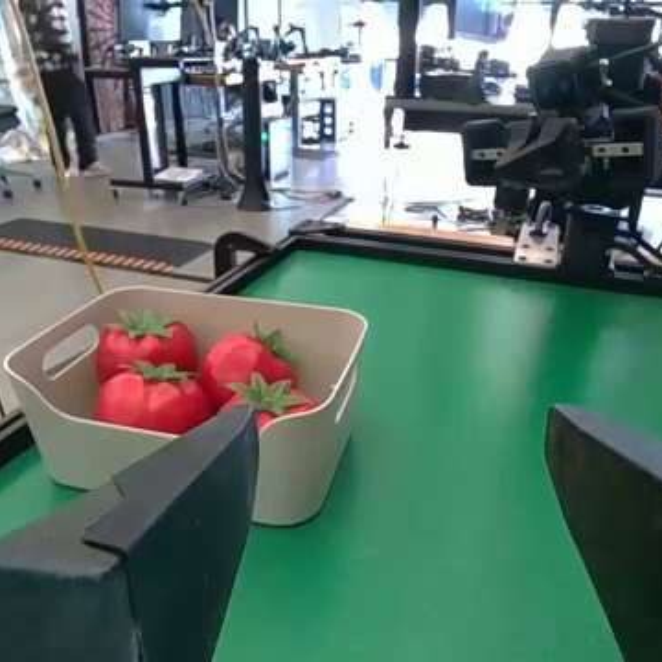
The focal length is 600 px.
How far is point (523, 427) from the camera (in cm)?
43.5
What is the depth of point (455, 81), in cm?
127.0
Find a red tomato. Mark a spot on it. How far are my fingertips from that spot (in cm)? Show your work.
Where the fingertips would meet: at (409, 441), depth ≈ 11.0 cm
Red tomato: at (151, 339), depth ≈ 40.0 cm
Ahead = object depth − fingertip depth = 40.0 − 11.0 = 29.0 cm
Right of the fingertips ≈ -14.6 cm
Down from the fingertips ≈ -1.8 cm
Distance = √(ahead² + right² + down²) = √(29.0² + (-14.6)² + (-1.8)²) = 32.5 cm
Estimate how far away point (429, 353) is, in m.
0.538
